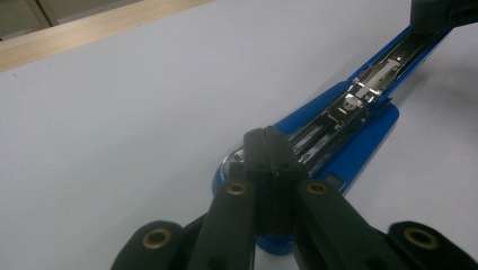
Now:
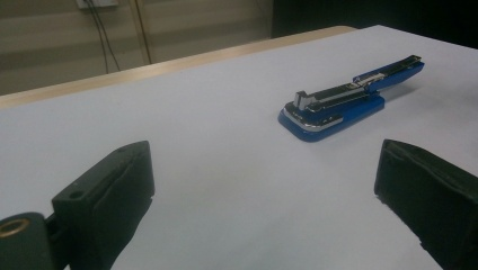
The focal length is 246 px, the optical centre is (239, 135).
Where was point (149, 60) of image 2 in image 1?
[47, 19]
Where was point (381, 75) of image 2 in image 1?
[393, 65]
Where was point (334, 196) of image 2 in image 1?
out of view
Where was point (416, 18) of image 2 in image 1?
out of view
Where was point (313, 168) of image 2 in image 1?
out of view
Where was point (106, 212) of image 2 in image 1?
on the gripper
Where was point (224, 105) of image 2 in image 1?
[106, 162]
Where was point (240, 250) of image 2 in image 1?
out of view
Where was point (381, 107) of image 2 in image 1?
[393, 126]
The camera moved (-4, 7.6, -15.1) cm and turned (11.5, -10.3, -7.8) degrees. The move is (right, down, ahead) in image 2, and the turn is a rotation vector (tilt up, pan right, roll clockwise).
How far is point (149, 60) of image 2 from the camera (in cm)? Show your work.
Match in image 1: (47, 19)
Lens distortion: small
Without the rotation = (47, 19) rotated by (-11.5, 10.3, 7.8) degrees = (131, 66)
Parallax in x = 131 - 149 = -18 px
Pixels from centre = 131 - 239 = -108 px
Depth = (focal length * move right - pixels from centre * move ahead) / parallax = (246 * (-4) - (-108) * (-15.1)) / (-18) = (-984 - 1630.8) / (-18) = -2614.8 / (-18) = 145.3 cm
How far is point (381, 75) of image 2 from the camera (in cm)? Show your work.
Match in image 1: (393, 65)
Lens distortion: small
Without the rotation = (393, 65) rotated by (-11.5, 10.3, 7.8) degrees = (463, 137)
Parallax in x = 463 - 381 = 82 px
Pixels from centre = 463 - 239 = 224 px
Depth = (focal length * move right - pixels from centre * move ahead) / parallax = (246 * (-4) - 224 * (-15.1)) / 82 = (-984 - (-3382.4)) / 82 = 2398.4 / 82 = 29.2 cm
